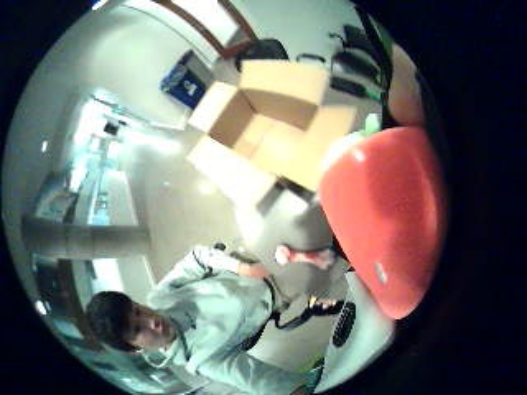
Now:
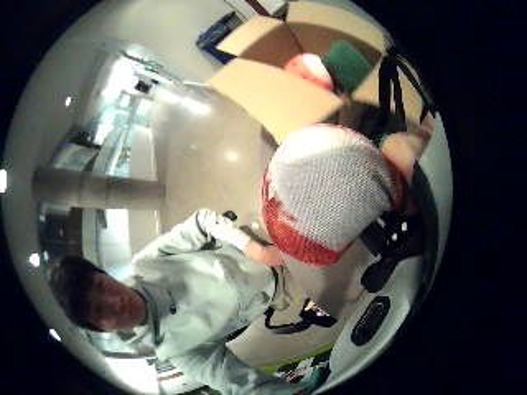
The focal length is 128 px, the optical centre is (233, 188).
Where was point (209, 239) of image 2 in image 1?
[207, 269]
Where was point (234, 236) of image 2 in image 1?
[227, 262]
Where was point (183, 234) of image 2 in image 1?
[186, 269]
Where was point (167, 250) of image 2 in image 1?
[176, 284]
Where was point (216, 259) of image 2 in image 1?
[218, 282]
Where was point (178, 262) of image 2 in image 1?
[187, 291]
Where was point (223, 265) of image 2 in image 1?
[224, 286]
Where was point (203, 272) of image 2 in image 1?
[210, 294]
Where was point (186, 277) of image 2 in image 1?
[197, 300]
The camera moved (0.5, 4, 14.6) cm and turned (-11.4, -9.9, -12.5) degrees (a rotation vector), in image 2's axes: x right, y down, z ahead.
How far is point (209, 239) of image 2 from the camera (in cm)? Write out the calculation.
Match in image 1: (207, 269)
Lens distortion: too large to triangulate
Depth: about 51.4 cm
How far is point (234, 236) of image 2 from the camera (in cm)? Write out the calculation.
Match in image 1: (227, 262)
Lens distortion: too large to triangulate
Depth: about 48.0 cm
